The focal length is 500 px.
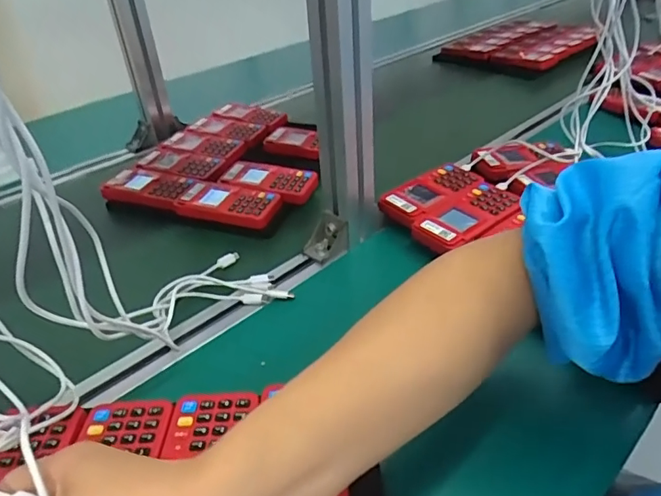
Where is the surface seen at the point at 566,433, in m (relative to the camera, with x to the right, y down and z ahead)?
(0.173, 0.135, 0.365)

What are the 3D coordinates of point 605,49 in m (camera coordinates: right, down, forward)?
(0.284, -0.205, 0.516)

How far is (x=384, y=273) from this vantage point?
0.529 meters

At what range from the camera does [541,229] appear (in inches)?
10.32

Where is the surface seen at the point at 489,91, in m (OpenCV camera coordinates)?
(0.288, -0.283, 0.904)

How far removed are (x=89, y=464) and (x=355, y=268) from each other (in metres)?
0.337

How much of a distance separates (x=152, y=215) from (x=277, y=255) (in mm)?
171

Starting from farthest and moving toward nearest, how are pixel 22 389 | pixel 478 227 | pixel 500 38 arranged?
pixel 500 38 > pixel 478 227 > pixel 22 389

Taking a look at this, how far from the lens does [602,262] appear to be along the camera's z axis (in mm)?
262

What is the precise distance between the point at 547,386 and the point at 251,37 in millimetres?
969

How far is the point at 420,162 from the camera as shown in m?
1.096

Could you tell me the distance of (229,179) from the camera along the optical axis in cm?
62.0

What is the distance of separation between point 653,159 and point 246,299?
34.7 cm

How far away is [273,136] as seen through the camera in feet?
2.342

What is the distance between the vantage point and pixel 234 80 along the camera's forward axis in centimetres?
106.2

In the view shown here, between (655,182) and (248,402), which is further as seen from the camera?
(248,402)

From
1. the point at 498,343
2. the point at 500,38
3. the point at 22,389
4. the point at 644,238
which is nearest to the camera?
the point at 644,238

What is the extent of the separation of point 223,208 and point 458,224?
0.267 meters

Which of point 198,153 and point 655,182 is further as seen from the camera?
point 198,153

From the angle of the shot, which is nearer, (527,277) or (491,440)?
(527,277)

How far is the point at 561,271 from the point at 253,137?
1.811 ft

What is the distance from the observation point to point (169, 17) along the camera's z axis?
116.2 cm

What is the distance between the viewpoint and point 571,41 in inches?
33.88
